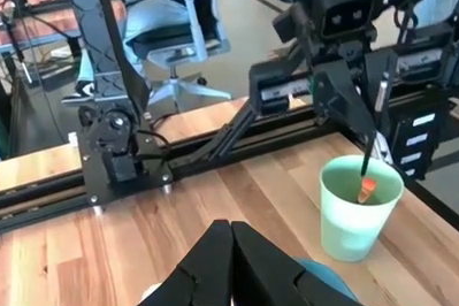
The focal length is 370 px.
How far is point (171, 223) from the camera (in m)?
0.512
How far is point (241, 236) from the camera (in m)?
0.094
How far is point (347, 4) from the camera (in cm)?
31.9
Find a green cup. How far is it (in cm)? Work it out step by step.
Position in the image: (352, 221)
Edge pixels: (321, 208), (392, 208)
Span in pixels = 392 - 321 = 71 px
Actual span ≈ 6.9 cm
Distance = focal length · actual span / span in pixels = 370 · 6.9 / 71 = 36.0 cm
